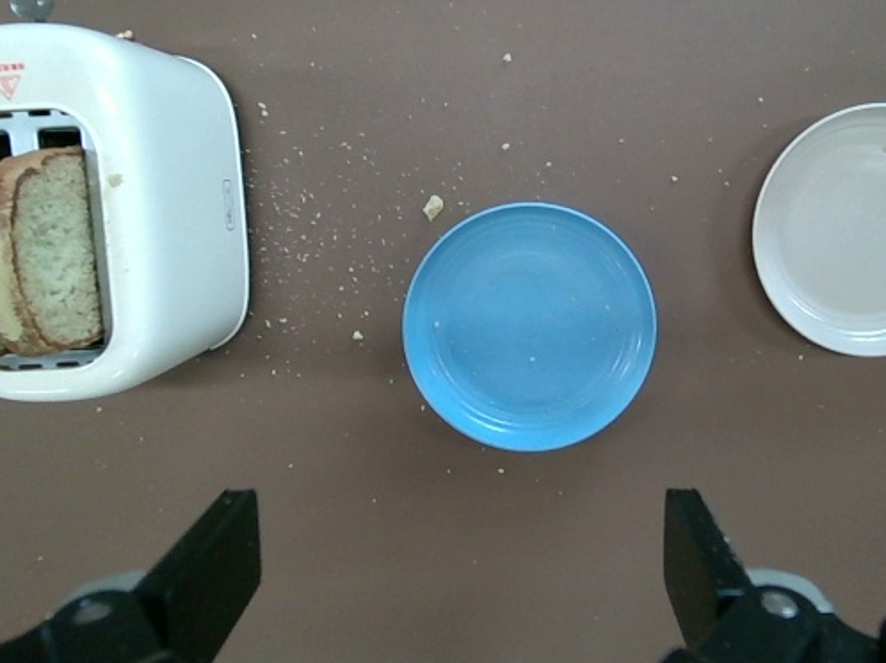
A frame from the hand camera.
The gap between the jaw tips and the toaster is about 379 mm.
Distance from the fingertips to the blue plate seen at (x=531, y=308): 392 mm.
